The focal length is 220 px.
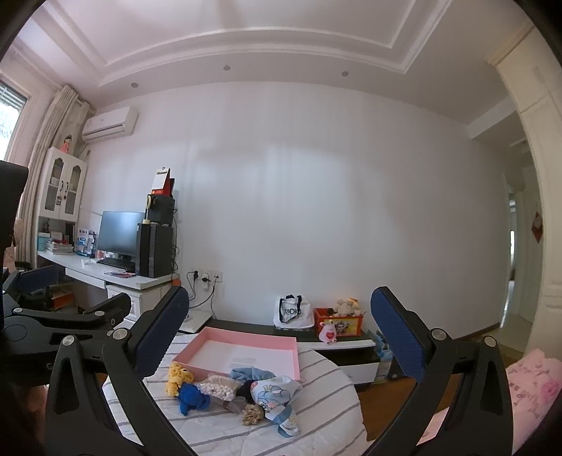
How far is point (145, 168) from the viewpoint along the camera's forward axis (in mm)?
1864

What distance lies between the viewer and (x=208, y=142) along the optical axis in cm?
188.1

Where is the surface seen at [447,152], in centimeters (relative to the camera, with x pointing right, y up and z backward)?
(196.8, 85.6, -185.5)

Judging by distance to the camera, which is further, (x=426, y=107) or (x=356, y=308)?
(x=426, y=107)

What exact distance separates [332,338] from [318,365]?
0.860 m

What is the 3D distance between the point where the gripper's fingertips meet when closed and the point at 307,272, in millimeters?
1695

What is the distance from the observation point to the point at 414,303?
1.716m

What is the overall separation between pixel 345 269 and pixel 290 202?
741mm

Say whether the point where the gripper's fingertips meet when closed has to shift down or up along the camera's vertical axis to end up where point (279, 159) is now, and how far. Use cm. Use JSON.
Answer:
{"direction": "up", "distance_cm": 61.6}

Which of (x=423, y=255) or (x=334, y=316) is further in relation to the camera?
(x=423, y=255)

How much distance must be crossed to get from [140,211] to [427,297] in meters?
2.985

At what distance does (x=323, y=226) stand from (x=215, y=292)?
108.4 centimetres

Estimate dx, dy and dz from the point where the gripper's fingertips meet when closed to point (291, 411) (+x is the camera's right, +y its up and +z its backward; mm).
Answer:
(19, -270, -129)

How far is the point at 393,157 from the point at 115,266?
273.0 centimetres

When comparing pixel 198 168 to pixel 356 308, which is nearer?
pixel 356 308

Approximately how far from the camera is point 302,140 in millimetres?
1869

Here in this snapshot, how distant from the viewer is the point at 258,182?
6.048 ft

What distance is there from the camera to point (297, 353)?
0.490 m

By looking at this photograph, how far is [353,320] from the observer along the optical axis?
1.315m

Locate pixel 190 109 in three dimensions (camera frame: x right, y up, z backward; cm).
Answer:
(-93.7, 122.8, -191.6)

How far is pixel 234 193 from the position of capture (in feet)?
6.037

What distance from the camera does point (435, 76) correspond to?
131.8 cm

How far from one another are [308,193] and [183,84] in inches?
73.69

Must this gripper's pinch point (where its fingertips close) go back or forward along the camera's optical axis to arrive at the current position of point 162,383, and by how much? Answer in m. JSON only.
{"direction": "forward", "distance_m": 0.179}

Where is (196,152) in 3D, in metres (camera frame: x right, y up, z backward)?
(-0.786, 0.690, -1.875)
